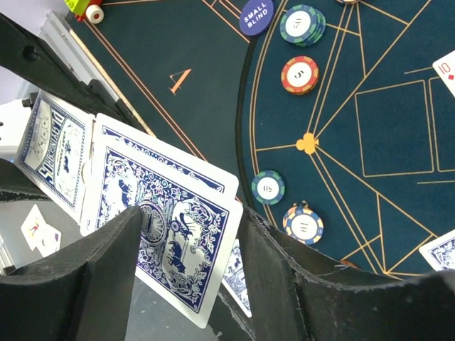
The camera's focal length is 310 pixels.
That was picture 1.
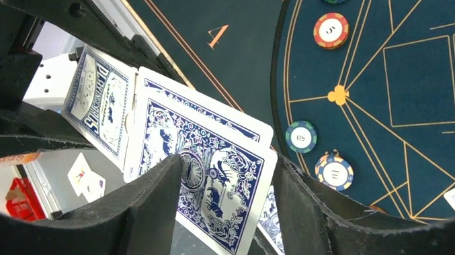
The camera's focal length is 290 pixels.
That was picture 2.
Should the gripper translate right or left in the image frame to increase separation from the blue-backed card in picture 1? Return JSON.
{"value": "right"}
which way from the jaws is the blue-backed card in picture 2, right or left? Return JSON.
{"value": "left"}
